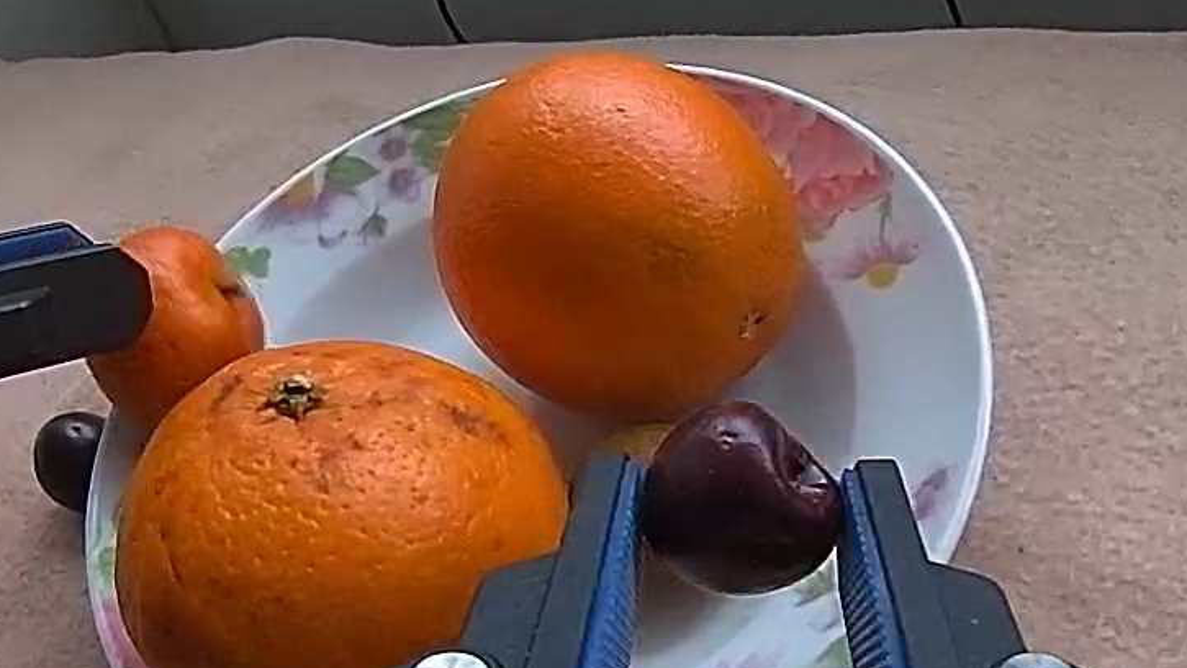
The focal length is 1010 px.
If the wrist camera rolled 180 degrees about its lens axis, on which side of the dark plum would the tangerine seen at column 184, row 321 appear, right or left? Right
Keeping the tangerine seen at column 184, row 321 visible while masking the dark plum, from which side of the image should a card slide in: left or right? Right
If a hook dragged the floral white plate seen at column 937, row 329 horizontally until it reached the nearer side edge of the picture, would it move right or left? Right
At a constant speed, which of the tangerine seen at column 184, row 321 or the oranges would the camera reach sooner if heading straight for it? The oranges
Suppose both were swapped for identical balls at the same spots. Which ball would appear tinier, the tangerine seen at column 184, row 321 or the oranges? The tangerine
